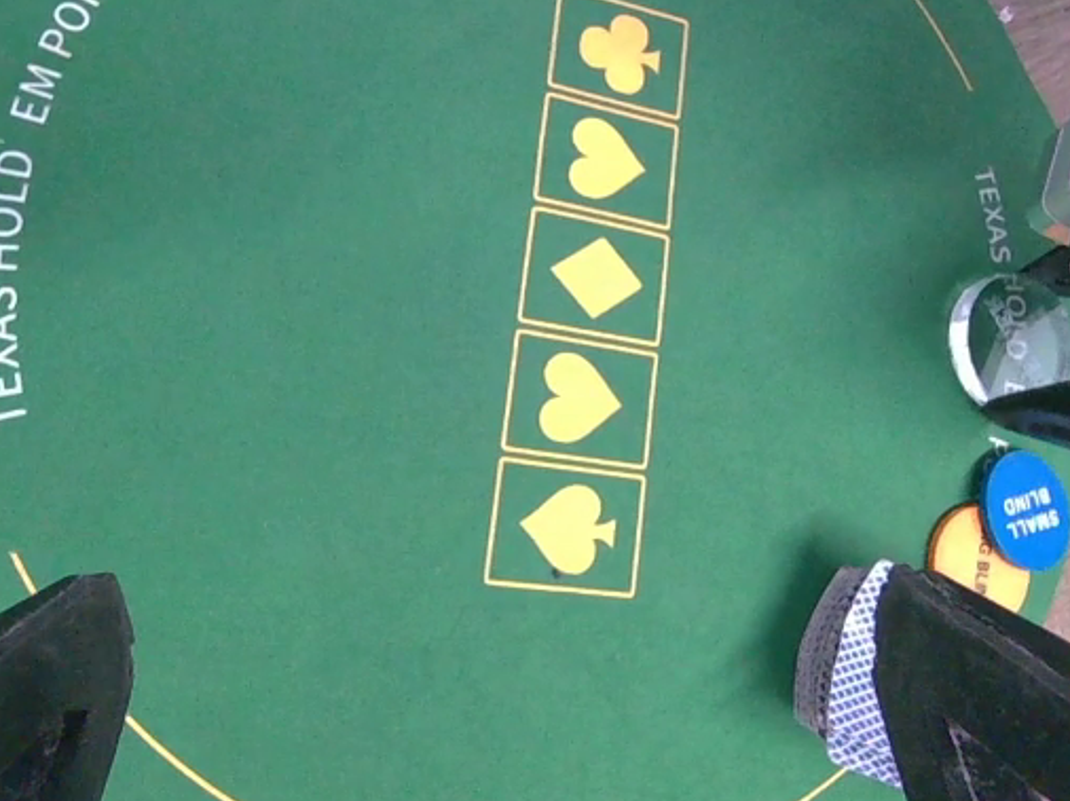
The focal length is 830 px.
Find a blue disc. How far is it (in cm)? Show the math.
Location: (1026, 504)
Opposite edges: (1027, 451), (1027, 567)
Apparent size = 567 − 451 = 116 px
True size ≈ 4.8 cm
Distance from the camera = focal length × true size ÷ apparent size = 830 × 4.8 ÷ 116 = 34.3 cm
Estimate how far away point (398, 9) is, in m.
0.299
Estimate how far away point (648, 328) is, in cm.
30.9
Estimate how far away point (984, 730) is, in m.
0.074
